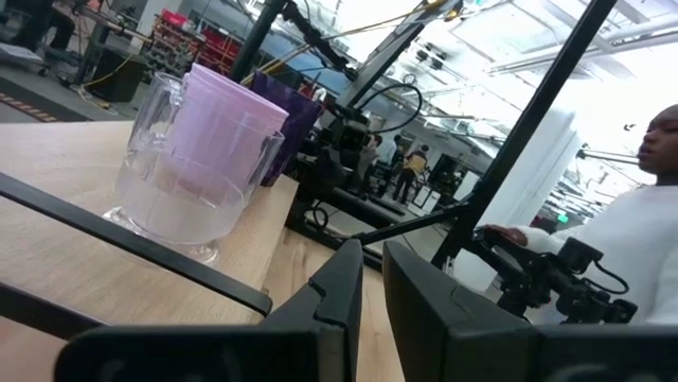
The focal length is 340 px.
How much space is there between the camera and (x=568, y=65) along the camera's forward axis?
651 millimetres

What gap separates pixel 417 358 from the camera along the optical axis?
76 millimetres

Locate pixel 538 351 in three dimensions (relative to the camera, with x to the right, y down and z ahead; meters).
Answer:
(0.022, 0.017, 0.037)

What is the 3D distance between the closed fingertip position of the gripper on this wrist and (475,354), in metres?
0.060

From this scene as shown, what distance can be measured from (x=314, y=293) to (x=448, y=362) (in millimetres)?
28

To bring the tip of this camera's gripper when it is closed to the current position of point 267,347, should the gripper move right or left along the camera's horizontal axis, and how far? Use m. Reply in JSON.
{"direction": "left", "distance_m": 0.018}

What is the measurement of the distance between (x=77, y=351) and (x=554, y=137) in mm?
4333

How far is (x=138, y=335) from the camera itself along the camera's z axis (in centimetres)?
3.4

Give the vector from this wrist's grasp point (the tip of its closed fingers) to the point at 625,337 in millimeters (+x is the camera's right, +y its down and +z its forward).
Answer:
(19, -4, -75)

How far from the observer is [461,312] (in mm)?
62

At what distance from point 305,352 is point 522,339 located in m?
0.025

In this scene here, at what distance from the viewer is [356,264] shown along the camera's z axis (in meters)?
0.085

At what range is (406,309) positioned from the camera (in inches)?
3.25

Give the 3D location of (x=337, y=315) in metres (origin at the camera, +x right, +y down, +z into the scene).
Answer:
(-0.001, 0.022, 0.061)

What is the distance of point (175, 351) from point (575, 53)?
2.679 ft

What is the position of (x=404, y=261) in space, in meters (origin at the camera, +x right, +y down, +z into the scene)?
(0.016, 0.017, 0.088)

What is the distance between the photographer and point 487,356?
4.7 cm

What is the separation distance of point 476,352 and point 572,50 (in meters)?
0.785

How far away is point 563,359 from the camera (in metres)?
0.036

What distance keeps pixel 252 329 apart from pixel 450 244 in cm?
81.1

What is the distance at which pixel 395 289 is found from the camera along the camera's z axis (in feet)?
0.299
